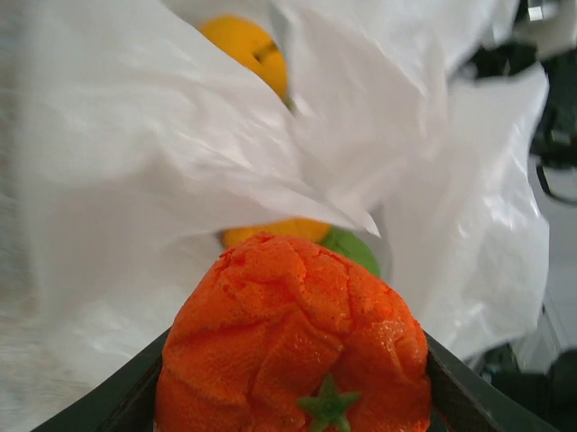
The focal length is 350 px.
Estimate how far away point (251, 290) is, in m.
0.07
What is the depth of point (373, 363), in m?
0.07
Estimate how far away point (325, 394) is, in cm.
6.7
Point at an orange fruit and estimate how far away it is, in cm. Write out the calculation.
Pixel: (285, 317)
Endpoints: (169, 332), (423, 332)
Size in pixels = 423 - 169 = 254 px
Physical size: about 5.4 cm
Depth = focal length * physical size / size in pixels = 350 * 5.4 / 254 = 7.4 cm
